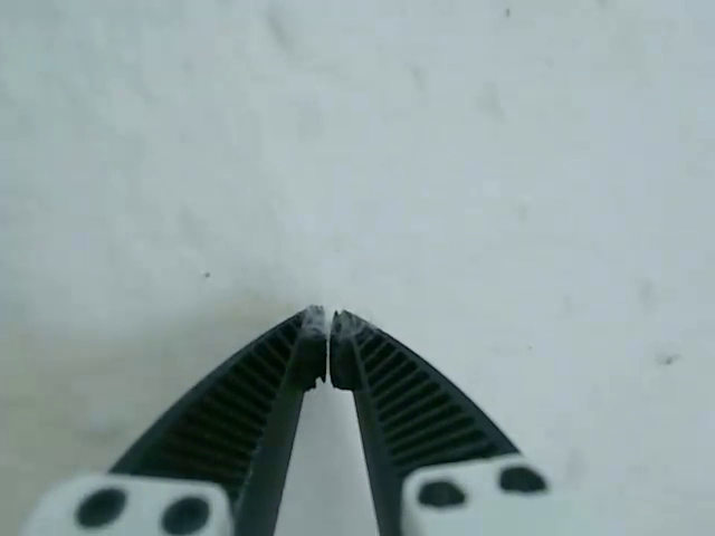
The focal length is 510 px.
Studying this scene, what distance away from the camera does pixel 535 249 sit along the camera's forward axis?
0.564 ft

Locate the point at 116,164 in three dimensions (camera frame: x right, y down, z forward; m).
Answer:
(-0.072, -0.029, 0.156)

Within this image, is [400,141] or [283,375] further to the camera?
[400,141]

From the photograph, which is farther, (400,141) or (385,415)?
(400,141)

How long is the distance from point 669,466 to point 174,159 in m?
0.194

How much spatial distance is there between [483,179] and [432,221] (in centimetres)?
2.3

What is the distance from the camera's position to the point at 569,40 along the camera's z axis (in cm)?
17.8

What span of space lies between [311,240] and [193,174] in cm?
4.2

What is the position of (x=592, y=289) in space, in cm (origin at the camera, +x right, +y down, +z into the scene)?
(8.2, 1.0, 17.4)

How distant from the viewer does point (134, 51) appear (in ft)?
0.518

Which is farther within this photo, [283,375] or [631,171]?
[631,171]

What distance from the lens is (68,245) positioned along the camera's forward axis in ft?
0.502

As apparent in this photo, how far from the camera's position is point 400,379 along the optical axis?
107mm

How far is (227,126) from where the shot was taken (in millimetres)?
161

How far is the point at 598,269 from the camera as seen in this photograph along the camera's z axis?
174mm

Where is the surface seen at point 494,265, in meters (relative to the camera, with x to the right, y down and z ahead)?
(0.048, 0.001, 0.170)

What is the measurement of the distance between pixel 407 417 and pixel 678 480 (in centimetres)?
13.7

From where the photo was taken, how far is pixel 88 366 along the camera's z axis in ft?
0.500

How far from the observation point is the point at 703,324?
0.585 ft

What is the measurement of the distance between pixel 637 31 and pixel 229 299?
17.0cm

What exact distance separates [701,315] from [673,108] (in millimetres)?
74
